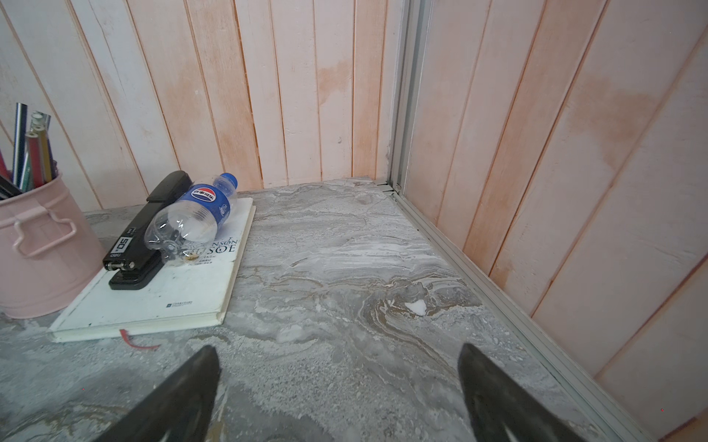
- After a vertical cut through the gripper's center, which piece, right or left, should I keep to get rid of the white book?
A. left
B. right
- B
- Cropping in from just one edge, from which edge, top or bottom, would the plastic bottle at pixel (x=183, y=227) survive longer than the white book?
A. bottom
B. top
- A
